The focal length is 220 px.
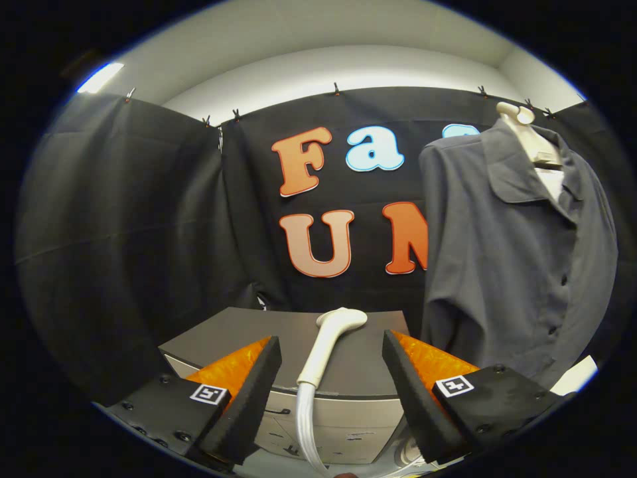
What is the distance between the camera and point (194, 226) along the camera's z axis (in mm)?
847

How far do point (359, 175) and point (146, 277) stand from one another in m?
0.97

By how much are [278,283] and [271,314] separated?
571mm

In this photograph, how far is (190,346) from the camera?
1.200 feet

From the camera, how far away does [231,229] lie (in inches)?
41.41

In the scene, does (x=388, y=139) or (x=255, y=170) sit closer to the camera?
(x=388, y=139)

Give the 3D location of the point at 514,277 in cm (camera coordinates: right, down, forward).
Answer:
(26.2, 5.5, 19.8)

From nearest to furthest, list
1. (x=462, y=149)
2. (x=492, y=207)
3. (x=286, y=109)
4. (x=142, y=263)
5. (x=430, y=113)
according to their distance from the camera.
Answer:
(x=492, y=207) < (x=462, y=149) < (x=142, y=263) < (x=430, y=113) < (x=286, y=109)

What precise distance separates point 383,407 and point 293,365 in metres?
0.18

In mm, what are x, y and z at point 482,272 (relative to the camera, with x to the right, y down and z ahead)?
(203, 45, 210)

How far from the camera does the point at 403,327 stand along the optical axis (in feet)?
1.38

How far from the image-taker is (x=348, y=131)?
34.86 inches

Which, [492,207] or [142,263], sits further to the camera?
[142,263]

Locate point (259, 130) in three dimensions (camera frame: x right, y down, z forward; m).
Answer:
(-0.322, -0.664, 0.995)

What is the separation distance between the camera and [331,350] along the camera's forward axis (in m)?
0.34

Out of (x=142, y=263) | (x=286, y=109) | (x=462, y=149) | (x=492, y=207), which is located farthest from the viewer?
(x=286, y=109)

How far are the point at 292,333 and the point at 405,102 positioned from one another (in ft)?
3.83

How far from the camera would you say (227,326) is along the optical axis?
0.48 meters

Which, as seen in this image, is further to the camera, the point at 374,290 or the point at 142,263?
the point at 374,290

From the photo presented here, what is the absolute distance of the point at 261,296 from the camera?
3.731ft

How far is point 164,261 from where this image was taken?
0.68 meters

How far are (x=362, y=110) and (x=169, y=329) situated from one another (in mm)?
1364

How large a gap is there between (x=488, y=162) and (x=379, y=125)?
0.79m
